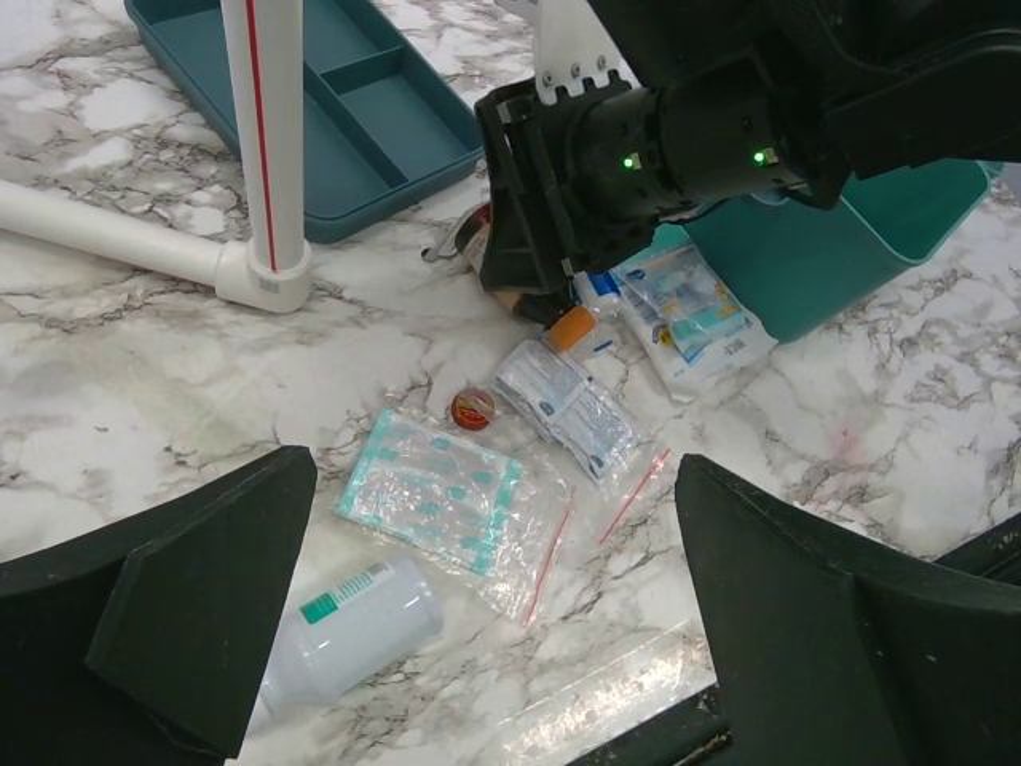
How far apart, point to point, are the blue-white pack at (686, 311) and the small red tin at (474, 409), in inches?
approx 6.5 in

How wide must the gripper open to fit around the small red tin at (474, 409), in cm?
Around 2.7 cm, I'd say.

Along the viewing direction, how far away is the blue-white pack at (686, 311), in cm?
Somewhere near 42.8 cm.

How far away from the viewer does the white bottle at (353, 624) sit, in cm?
27.8 cm or so.

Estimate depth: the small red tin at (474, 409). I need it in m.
It's 0.377 m away.

